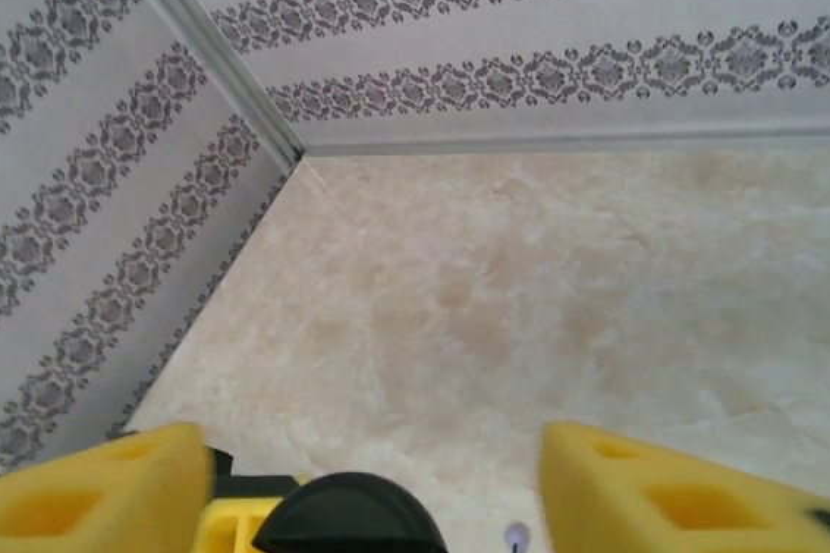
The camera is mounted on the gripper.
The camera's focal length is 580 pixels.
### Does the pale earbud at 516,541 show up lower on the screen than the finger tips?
yes

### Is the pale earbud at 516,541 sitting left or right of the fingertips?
right

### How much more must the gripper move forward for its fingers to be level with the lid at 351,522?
1.9 cm

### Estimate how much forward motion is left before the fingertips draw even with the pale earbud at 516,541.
20.5 cm

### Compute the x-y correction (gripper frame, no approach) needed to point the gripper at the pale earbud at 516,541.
right: 10.6 cm, down: 30.8 cm

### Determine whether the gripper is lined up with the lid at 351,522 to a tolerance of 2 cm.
no

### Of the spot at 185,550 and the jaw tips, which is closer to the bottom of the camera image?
the spot at 185,550

